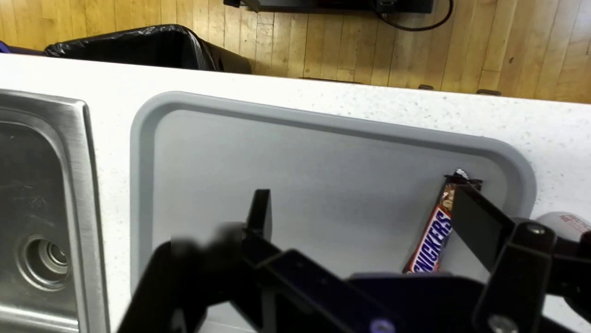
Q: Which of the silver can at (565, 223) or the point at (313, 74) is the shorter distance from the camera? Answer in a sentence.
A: The silver can at (565, 223) is nearer.
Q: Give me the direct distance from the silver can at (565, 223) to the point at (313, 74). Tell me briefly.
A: Just about 95.5 cm.
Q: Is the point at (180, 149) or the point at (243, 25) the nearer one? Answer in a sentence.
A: The point at (180, 149) is nearer the lens.
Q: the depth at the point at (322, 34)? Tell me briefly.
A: Around 115.3 cm.
